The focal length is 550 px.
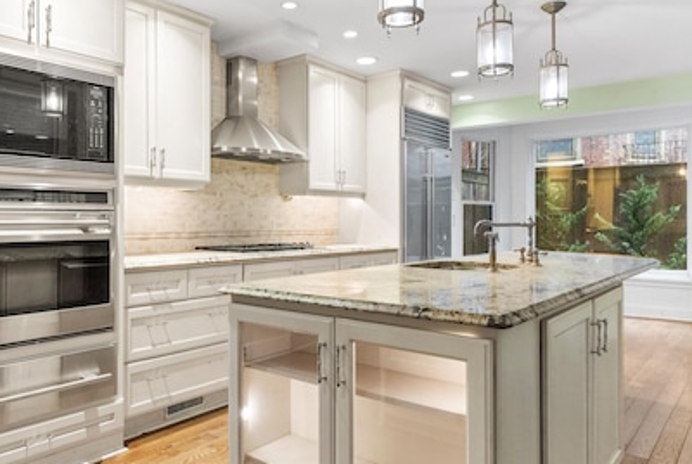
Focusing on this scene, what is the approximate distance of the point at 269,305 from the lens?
1.79 m

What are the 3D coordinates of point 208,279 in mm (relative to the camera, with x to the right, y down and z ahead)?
(-838, 289, 3243)

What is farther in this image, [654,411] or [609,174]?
[609,174]

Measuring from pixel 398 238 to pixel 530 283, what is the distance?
3.20 m

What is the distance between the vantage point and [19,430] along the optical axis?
2.29 m

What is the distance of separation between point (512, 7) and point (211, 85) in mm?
2183

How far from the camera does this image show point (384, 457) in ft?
5.94

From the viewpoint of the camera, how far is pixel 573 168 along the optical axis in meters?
7.34

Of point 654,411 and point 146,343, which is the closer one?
point 146,343

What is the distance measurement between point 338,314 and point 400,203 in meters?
3.54

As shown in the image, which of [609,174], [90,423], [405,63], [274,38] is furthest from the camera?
[609,174]

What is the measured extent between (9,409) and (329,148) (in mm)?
3240

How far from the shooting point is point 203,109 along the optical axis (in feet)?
11.7

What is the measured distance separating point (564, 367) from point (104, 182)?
218 centimetres

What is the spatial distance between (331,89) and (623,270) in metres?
3.13

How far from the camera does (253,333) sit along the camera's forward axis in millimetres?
1881

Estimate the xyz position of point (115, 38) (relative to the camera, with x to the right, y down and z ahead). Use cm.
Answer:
(-118, -99, 271)

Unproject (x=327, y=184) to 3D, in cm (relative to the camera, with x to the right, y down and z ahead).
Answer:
(-17, -41, 479)

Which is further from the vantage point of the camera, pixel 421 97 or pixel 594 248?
pixel 594 248

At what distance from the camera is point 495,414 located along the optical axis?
1373 mm

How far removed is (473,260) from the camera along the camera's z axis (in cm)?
300

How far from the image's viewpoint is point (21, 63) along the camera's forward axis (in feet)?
7.54

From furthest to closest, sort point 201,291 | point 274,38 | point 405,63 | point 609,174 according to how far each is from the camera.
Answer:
point 609,174 > point 405,63 > point 274,38 > point 201,291
